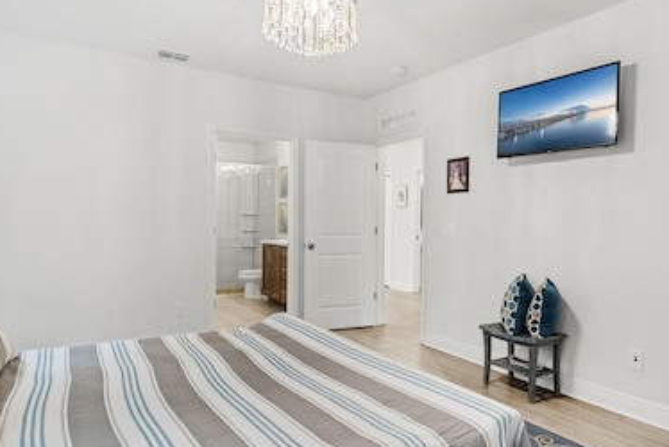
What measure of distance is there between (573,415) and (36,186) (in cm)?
418

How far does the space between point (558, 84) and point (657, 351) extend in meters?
1.81

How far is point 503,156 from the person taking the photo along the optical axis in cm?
368

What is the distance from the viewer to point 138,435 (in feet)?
5.00

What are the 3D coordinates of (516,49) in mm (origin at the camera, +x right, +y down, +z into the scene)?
(1397, -1329, 3700)

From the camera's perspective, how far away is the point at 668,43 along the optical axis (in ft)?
9.06

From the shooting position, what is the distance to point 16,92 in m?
3.89

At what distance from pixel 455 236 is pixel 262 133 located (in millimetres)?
2111

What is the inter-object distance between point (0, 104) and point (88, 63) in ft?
2.30

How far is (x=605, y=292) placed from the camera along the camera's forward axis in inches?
121

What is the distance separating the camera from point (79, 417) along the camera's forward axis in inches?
65.5

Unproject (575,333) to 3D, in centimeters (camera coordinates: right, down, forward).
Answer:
(165, 75, 324)

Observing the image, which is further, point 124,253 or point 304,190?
point 304,190

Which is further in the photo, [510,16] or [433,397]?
[510,16]

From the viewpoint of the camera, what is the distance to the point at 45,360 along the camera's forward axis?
2.27 metres

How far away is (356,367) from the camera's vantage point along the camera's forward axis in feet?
6.97

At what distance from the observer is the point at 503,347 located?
12.7 ft

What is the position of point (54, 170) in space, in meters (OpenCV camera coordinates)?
(-2.19, -0.41, 4.01)

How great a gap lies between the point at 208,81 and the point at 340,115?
57.0 inches

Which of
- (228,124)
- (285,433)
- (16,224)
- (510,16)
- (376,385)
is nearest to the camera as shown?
(285,433)

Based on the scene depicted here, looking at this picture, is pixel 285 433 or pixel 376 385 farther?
pixel 376 385

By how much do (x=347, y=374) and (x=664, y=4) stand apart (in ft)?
9.07

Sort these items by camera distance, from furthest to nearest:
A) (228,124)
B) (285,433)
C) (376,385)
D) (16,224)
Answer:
(228,124) → (16,224) → (376,385) → (285,433)
